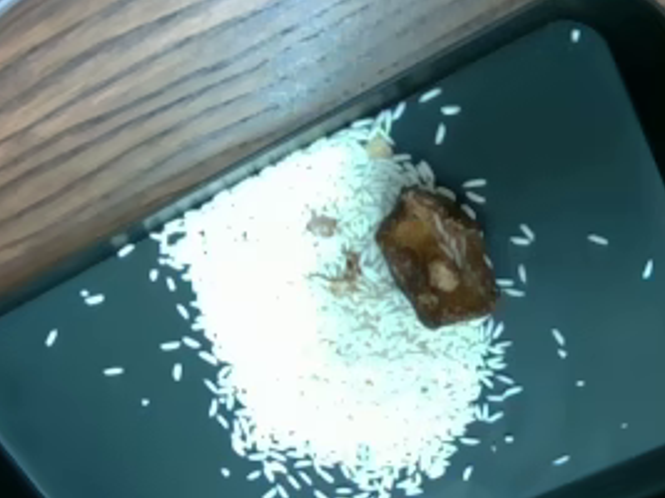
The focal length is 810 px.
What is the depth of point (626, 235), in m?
0.26
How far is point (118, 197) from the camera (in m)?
0.26
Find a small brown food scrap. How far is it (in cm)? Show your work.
Position in the image: (429, 237)
Endpoints: (406, 189), (468, 320)
Apparent span = √((468 − 406)² + (320 − 189)²) = 145 px
Real span ≈ 4.4 cm
Distance from the camera = focal length × real span / apparent span = 810 × 4.4 / 145 = 24.6 cm
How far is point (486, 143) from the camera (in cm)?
24.9
